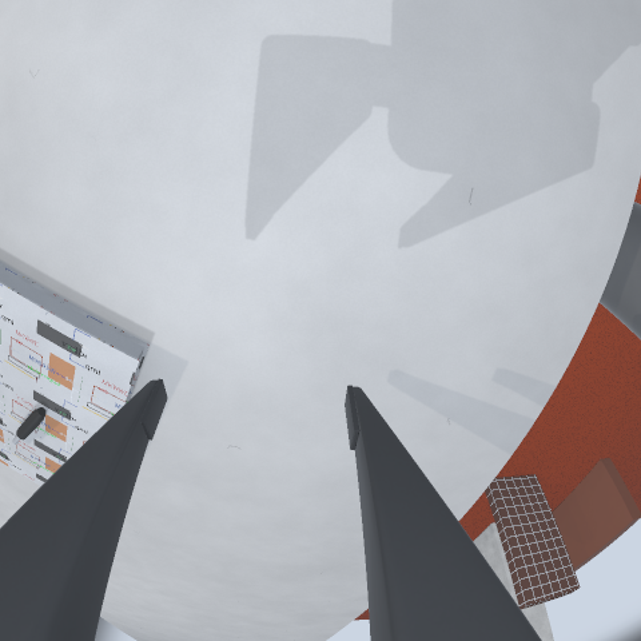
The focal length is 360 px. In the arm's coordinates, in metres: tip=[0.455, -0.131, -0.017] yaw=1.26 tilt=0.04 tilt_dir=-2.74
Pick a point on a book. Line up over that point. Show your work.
Book: at (30, 362)
Going straight down, the gripper lands at: (270, 302)
Error right in the image ≈ -0.119 m
Error up in the image ≈ -0.030 m
Image right, in the arm's axes = (cos(yaw), sin(yaw)) = (cos(1.26), sin(1.26)) = (0.306, 0.952)
Image up, in the arm's axes = (-sin(yaw), cos(yaw)) = (-0.952, 0.306)
Move = error right × image right + error up × image up = -0.119 × (0.306, 0.952) + (-0.030) × (-0.952, 0.306) = (-0.008, -0.122) m
Target = tip + move = (0.455, -0.131) + (-0.008, -0.122) = (0.447, -0.253) m
Length of the move = √((-0.008)² + (-0.122)²) = 0.122 m
Lined up before the move (within 0.02 m)? 0.122 ≥ 0.02, so no
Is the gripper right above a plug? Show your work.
Plug: at (30, 425)
Going straight down, the gripper lands at: (270, 302)
Error right in the image ≈ -0.135 m
Error up in the image ≈ -0.070 m
Image right, in the arm's axes = (cos(yaw), sin(yaw)) = (cos(1.26), sin(1.26)) = (0.306, 0.952)
Image up, in the arm's axes = (-sin(yaw), cos(yaw)) = (-0.952, 0.306)
Move = error right × image right + error up × image up = -0.135 × (0.306, 0.952) + (-0.070) × (-0.952, 0.306) = (0.025, -0.150) m
Target = tip + move = (0.455, -0.131) + (0.025, -0.150) = (0.480, -0.281) m
Length of the move = √(0.025² + (-0.150)²) = 0.152 m
Lined up (within 0.02 m)? 0.152 ≥ 0.02, so no
